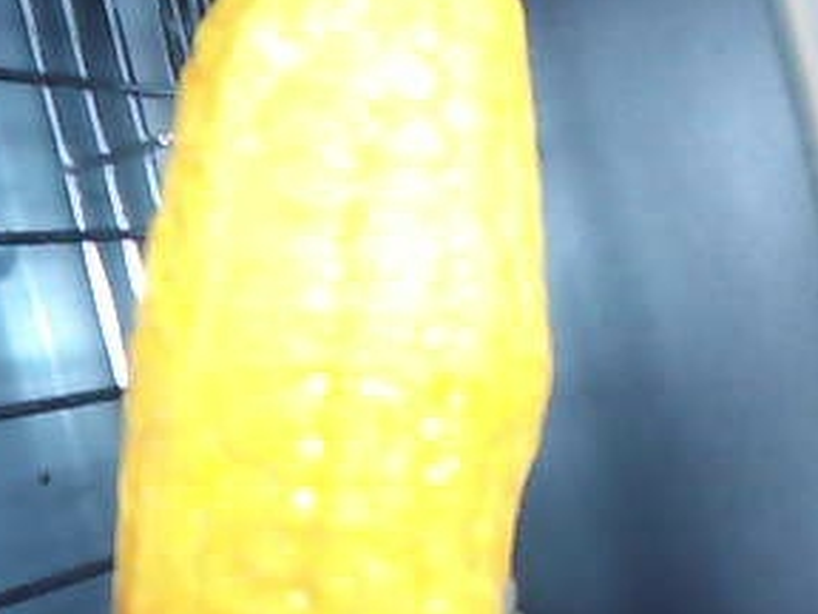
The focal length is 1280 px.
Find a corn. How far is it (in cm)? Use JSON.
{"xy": [336, 450], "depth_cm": 9.6}
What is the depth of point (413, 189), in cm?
9.8
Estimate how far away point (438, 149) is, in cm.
9.9
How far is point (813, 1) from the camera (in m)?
0.109
